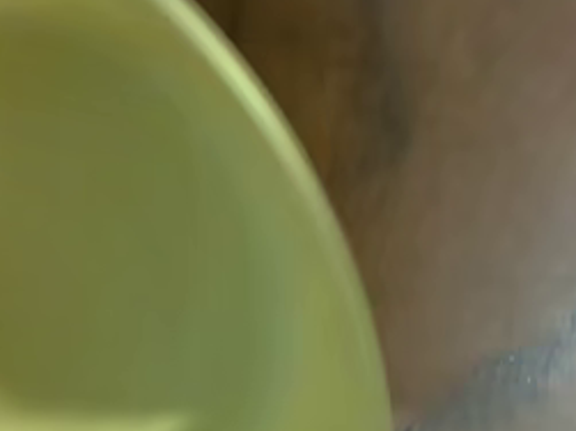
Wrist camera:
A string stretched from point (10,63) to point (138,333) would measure 4.3 cm.
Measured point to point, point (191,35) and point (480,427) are 7.1 cm apart.
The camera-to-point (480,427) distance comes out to 11.1 cm.
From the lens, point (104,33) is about 10.4 cm away.
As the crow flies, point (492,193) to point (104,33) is 5.8 cm.
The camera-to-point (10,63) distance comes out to 10.8 cm.
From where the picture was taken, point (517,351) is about 10.8 cm away.
